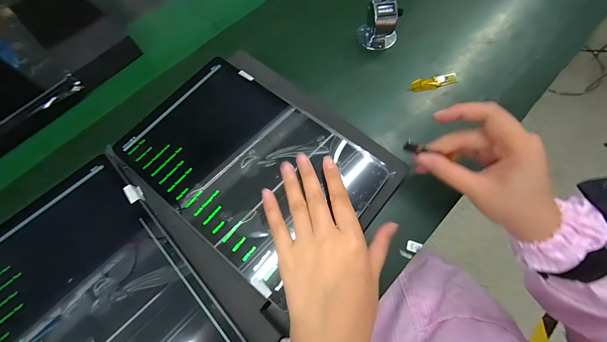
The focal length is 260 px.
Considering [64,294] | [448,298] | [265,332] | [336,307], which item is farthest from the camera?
[64,294]

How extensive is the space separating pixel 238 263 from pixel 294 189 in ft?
0.277

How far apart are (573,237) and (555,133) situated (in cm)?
135.1

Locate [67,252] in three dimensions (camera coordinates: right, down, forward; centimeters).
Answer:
(-50.2, 17.4, 54.6)

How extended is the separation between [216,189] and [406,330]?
0.932 ft

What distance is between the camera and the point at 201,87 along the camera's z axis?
0.310 metres

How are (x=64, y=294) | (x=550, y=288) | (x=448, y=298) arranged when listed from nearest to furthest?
(x=550, y=288) → (x=448, y=298) → (x=64, y=294)

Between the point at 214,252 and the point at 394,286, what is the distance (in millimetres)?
274

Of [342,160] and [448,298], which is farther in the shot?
[448,298]

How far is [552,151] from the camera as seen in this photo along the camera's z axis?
119.8 centimetres

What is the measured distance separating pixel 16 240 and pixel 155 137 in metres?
0.442

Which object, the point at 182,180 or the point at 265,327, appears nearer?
the point at 265,327

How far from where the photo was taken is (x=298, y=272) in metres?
0.197

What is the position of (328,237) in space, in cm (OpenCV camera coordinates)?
(2.0, 5.3, 20.4)

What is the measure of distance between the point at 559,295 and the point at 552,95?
1404 mm

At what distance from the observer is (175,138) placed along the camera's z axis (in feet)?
0.929

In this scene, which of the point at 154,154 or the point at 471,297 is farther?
the point at 471,297

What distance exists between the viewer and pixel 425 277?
0.373 metres

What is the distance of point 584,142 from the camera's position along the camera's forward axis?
112.7 centimetres

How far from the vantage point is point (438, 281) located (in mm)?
369

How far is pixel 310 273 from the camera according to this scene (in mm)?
193

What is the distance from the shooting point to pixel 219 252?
0.784 ft

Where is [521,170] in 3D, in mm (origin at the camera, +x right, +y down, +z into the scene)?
(175, 0, 206)
